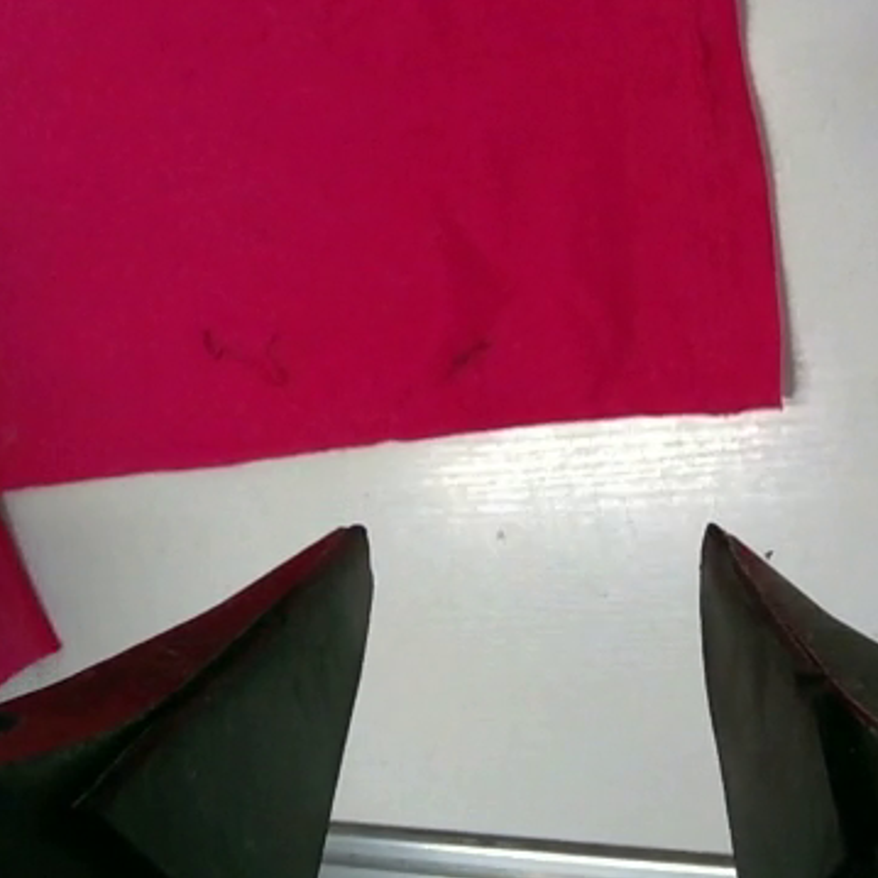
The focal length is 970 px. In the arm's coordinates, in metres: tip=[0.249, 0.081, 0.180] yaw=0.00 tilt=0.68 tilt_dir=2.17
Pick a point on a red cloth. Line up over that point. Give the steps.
Red cloth: pixel (179, 157)
Spot straight below the gripper: (787, 328)
Offset right in the picture ≈ -0.235 m
Offset up in the picture ≈ 0.048 m
Picture right, in the arm's axes = (cos(yaw), sin(yaw)) = (cos(0.00), sin(0.00)) = (1.000, 0.000)
Picture up, in the arm's axes = (-sin(yaw), cos(yaw)) = (0.000, 1.000)
Move = offset right · picture right + offset up · picture up = -0.235 · (1.000, 0.000) + 0.048 · (0.000, 1.000) = (-0.235, 0.048) m
Goal = tip + move = (0.249, 0.081) + (-0.235, 0.048) = (0.014, 0.129) m
Distance to move = √((-0.235)² + 0.048²) = 0.240 m
Lined up before moving (within 0.02 m)? 0.240 ≥ 0.02, so no
